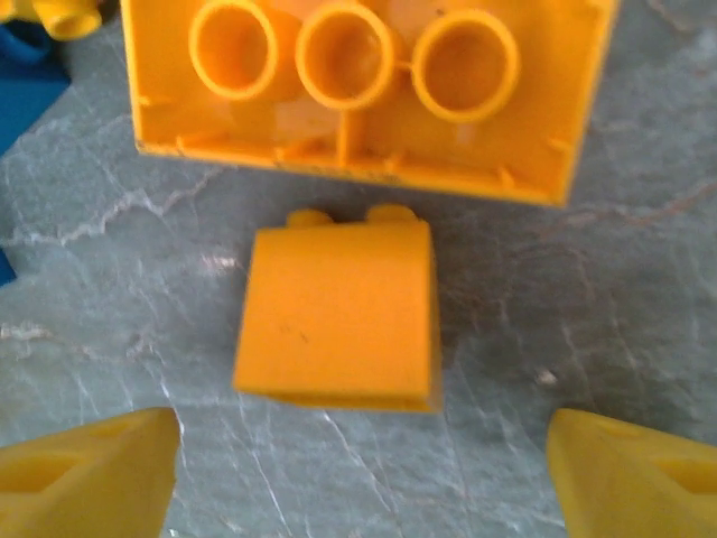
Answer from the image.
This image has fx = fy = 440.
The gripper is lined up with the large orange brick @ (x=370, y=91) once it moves 0.00 m to the right and 0.07 m up.
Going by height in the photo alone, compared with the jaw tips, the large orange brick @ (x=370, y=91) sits higher.
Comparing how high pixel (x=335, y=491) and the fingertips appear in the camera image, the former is lower.
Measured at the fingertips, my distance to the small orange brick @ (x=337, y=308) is 0.04 m.
